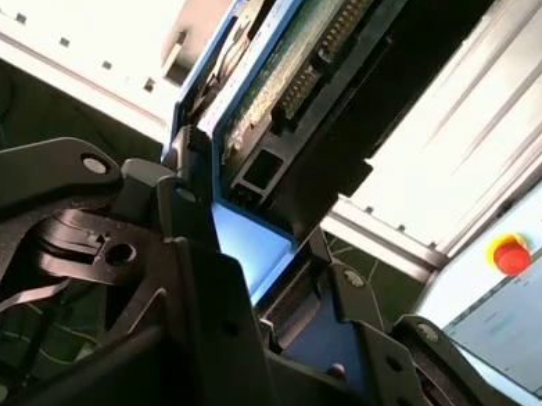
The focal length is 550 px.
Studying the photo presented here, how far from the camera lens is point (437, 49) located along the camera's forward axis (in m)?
0.116

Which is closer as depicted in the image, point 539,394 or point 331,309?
point 331,309

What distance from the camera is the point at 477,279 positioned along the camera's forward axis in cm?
54.9

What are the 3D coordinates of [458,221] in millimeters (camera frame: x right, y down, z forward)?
(181, 18, 561)

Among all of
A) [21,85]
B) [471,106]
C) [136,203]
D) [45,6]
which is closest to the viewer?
[136,203]

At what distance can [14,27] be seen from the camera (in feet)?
1.459

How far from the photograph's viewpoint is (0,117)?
1328 millimetres

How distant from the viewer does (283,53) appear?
13.7 centimetres

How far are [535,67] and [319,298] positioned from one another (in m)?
0.446

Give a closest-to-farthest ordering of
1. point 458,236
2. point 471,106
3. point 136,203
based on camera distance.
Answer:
point 136,203, point 471,106, point 458,236

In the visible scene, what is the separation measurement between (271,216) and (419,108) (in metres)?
0.403

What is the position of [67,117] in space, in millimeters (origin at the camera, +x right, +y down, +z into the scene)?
(-514, -218, 1343)

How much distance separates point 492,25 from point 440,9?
407 millimetres

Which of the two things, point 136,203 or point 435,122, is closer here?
point 136,203

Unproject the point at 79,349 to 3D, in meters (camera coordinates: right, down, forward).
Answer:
(-0.601, 0.463, 1.648)

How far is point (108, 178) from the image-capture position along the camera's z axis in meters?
0.105

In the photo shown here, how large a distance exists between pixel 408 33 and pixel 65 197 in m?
0.075

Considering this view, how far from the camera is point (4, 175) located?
0.292ft

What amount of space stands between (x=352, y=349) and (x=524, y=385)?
23.97 inches

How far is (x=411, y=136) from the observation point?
517 mm

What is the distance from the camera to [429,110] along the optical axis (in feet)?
1.662

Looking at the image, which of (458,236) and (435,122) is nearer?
(435,122)
